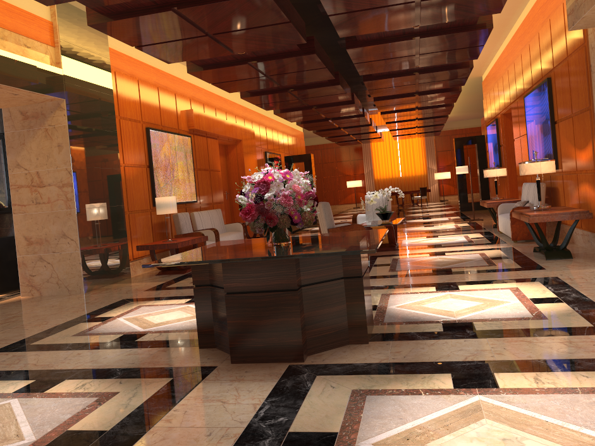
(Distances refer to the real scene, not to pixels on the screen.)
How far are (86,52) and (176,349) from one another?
18.8ft

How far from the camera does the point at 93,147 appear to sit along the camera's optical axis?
833 centimetres

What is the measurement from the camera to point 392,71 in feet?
36.3

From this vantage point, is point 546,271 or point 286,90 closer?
point 546,271

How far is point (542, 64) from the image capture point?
9226 mm

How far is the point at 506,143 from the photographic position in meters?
14.0

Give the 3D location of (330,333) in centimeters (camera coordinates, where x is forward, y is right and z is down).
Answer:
(404, 23, 79)

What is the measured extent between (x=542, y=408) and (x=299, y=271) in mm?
1709

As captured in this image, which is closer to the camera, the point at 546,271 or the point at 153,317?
the point at 153,317

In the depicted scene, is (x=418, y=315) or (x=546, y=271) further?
(x=546, y=271)

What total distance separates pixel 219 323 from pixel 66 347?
1.52 metres

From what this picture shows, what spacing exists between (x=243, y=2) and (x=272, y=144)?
43.6 feet

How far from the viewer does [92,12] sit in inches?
249

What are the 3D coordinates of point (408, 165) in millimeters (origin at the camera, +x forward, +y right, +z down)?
(30466, 6043, -3148)

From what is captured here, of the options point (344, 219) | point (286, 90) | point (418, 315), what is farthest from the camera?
point (344, 219)

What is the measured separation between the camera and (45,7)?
758 centimetres

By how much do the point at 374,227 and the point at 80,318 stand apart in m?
5.03

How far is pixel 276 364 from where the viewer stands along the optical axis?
12.5 ft

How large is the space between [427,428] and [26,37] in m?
6.97

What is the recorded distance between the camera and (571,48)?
7.55 meters

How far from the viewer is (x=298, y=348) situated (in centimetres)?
380

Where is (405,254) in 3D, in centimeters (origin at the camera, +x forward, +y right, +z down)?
(903, 173, 50)

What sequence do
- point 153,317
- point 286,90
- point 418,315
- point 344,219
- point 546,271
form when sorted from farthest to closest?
point 344,219, point 286,90, point 546,271, point 153,317, point 418,315
